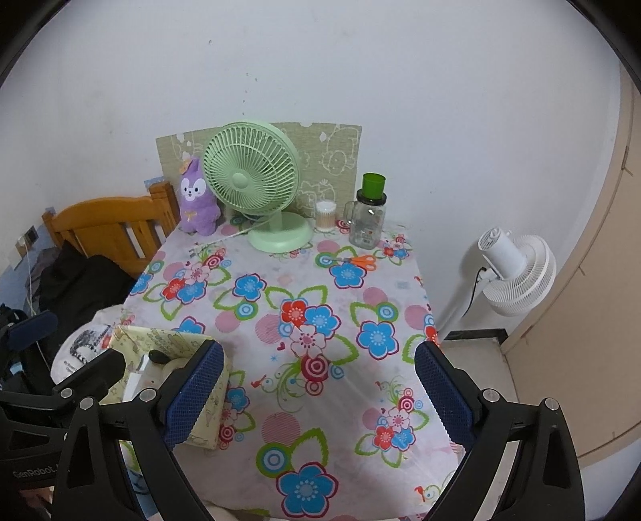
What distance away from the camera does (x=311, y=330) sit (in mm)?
448

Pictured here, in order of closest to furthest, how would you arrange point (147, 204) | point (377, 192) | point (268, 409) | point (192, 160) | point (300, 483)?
point (300, 483) < point (268, 409) < point (377, 192) < point (192, 160) < point (147, 204)

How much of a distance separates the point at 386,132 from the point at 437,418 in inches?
25.15

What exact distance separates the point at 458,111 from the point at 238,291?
2.335ft

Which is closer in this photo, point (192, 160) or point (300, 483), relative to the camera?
point (300, 483)

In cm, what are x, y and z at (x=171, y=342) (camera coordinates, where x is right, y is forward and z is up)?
(-23.2, 32.9, -10.8)

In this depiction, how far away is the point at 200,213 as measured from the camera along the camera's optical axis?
612mm

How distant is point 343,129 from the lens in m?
0.546

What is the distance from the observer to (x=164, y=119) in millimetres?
499

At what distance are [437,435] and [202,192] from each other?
0.752 meters

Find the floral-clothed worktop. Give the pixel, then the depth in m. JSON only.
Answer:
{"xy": [281, 305], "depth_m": 0.489}

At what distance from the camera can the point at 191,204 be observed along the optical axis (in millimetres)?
592

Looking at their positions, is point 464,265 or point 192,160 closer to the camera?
point 192,160

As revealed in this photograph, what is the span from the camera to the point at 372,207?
543 millimetres

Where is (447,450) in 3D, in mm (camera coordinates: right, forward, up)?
(205, 277, -279)

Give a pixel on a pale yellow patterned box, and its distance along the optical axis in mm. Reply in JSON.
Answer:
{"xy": [168, 341], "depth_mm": 326}

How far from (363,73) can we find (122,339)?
2.446 feet

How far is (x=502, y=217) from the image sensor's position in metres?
0.670

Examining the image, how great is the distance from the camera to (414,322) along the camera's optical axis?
464mm
